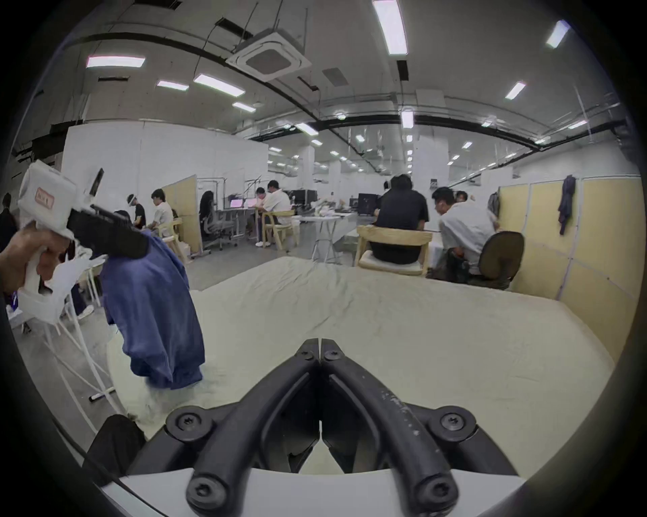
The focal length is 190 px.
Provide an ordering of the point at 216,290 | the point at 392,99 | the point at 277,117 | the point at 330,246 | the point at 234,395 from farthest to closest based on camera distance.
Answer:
the point at 277,117 > the point at 392,99 > the point at 330,246 > the point at 216,290 > the point at 234,395

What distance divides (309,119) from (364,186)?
3555 mm

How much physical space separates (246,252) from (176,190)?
1904mm

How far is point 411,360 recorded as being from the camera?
1.399 feet

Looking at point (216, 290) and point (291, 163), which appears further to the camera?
point (291, 163)

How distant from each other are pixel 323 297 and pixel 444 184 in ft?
20.91

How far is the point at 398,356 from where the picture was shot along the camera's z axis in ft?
1.47

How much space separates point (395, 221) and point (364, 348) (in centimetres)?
100.7

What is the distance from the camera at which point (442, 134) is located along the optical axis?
4.58 meters

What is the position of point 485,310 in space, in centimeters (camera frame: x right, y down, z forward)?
(68.4, 21.8, 60.1)

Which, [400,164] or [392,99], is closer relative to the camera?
[392,99]

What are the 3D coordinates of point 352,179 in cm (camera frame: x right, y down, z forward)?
(122.1, -342.8, 770.8)

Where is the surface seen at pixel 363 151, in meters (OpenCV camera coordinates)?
(1.676, -4.544, 7.115)

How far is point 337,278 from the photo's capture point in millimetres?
941

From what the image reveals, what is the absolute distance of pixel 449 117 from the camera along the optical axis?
4141mm

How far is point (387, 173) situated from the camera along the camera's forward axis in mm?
7205

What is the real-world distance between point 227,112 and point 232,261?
6833 millimetres

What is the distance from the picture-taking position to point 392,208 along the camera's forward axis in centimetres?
128.9

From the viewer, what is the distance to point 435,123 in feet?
13.49

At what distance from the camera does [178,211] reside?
9.349 ft

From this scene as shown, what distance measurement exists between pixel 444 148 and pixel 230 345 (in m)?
7.12

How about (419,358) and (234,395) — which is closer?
(234,395)

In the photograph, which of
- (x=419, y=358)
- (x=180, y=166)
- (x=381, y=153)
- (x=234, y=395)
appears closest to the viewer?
(x=234, y=395)
